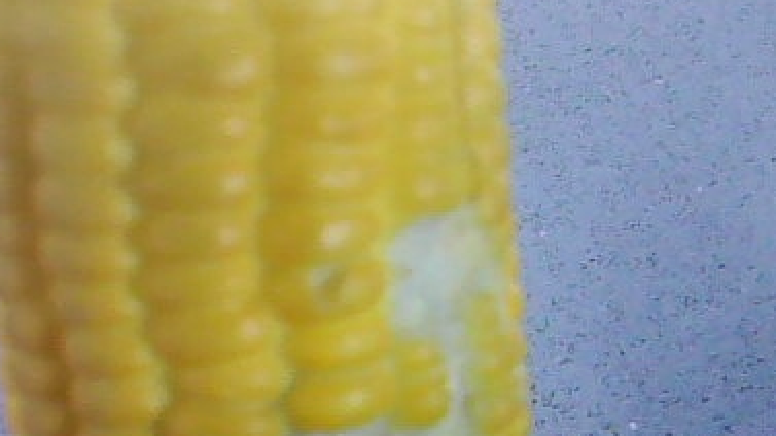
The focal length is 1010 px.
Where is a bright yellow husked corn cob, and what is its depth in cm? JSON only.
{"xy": [239, 142], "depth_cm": 7.4}
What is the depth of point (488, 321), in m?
0.087
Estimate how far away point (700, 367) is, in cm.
44.6
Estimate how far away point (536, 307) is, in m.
0.458
